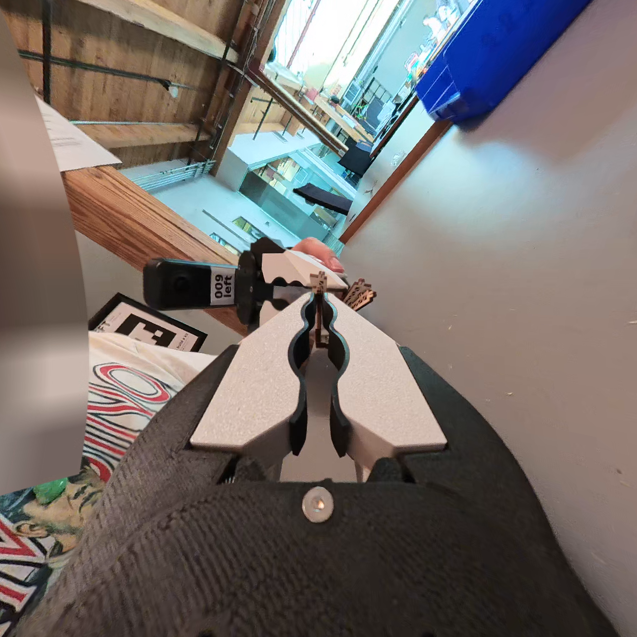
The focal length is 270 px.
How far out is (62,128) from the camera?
833mm

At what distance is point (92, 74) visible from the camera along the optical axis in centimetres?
268.7

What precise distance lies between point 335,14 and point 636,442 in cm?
715.5

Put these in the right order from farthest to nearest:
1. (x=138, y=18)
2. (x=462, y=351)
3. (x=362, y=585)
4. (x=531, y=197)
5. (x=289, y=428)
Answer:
(x=138, y=18)
(x=531, y=197)
(x=462, y=351)
(x=289, y=428)
(x=362, y=585)

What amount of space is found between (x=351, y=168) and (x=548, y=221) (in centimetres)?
333.0

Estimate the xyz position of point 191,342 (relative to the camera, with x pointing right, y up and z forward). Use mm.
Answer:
(-439, -83, 925)

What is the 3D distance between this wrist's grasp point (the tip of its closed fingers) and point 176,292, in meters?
0.150

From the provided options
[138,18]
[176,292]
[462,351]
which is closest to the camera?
[462,351]

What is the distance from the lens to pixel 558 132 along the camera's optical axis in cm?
21.0

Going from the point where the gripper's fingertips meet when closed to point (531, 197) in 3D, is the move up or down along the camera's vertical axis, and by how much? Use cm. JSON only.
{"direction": "up", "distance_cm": 7.2}

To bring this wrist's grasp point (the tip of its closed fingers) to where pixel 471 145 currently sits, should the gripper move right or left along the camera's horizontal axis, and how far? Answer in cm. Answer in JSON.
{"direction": "right", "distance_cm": 20.8}

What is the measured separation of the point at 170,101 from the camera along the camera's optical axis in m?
3.793

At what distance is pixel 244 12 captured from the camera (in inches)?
149.88

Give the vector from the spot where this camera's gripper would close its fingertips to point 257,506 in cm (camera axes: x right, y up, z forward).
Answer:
(-1.1, -4.9, -10.3)

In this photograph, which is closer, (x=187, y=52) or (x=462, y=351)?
(x=462, y=351)

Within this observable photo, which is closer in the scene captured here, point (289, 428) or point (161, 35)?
point (289, 428)

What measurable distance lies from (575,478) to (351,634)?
94mm

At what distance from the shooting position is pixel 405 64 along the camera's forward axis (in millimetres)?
4947

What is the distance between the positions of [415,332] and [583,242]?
107 mm

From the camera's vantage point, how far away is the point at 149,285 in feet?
0.732

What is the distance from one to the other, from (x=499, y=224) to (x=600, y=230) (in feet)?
0.256

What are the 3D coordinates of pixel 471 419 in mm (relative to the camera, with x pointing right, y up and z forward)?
(40, -26, 69)

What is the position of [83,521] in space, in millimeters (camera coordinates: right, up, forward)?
(-203, -176, 231)

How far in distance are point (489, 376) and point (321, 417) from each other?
16.1 centimetres

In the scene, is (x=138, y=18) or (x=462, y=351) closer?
(x=462, y=351)

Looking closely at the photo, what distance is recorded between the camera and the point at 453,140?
0.459m

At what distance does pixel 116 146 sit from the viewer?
3.098 m
